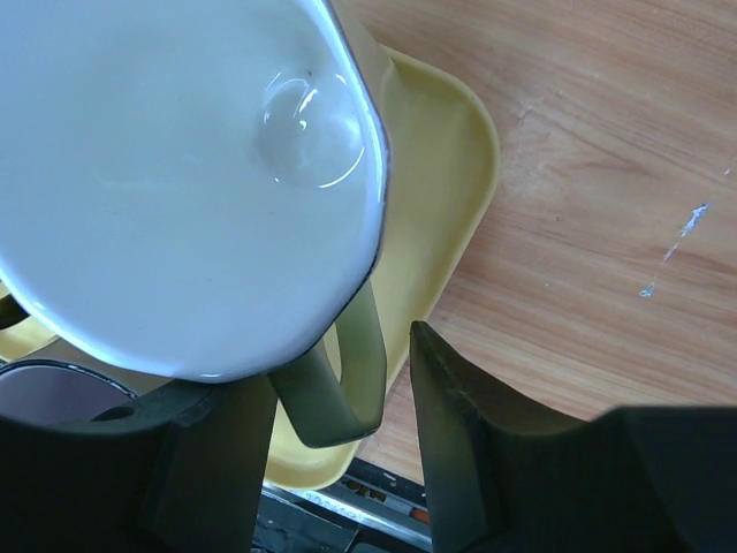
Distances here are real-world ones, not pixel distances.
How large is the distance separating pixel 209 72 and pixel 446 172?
0.347ft

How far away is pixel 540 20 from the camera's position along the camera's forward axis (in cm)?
15.2

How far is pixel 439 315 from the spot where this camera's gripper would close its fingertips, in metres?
0.066

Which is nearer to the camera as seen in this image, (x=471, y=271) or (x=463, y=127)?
(x=463, y=127)

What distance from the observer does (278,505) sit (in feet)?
0.893

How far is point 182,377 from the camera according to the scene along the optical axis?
0.087m

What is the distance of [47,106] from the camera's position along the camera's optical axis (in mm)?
80

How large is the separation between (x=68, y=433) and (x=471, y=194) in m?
0.155

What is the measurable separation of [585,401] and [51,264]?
0.210 meters

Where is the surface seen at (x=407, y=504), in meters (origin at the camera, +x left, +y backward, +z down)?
(-0.025, -0.266, 0.138)

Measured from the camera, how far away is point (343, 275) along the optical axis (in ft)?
0.278

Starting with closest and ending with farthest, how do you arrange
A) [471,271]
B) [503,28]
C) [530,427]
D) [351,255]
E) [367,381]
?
[530,427] → [351,255] → [367,381] → [503,28] → [471,271]

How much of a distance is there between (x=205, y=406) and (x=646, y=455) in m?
0.069

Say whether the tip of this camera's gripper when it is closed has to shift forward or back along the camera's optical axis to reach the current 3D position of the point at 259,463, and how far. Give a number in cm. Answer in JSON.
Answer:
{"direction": "back", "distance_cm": 3.5}

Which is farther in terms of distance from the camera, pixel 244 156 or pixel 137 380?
pixel 137 380

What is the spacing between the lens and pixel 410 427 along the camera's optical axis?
0.229m

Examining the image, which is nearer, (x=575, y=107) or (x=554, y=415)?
(x=554, y=415)

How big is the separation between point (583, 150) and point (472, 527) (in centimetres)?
14.3

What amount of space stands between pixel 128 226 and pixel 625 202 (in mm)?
168

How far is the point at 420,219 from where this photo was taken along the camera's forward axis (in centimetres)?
18.3

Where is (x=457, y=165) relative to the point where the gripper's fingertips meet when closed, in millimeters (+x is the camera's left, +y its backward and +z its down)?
(-42, -22, -61)

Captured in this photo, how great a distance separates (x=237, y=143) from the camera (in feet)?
0.308

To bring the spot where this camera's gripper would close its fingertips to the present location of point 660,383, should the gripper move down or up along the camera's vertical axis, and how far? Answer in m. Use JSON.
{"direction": "down", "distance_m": 0.028}

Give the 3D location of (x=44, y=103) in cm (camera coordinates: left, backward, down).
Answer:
(5.8, -7.9, -3.1)

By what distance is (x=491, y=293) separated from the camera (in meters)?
0.193

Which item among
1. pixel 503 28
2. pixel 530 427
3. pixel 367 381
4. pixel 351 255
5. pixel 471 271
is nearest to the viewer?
pixel 530 427

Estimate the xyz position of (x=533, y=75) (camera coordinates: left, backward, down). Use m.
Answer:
(-0.060, -0.158, -0.071)
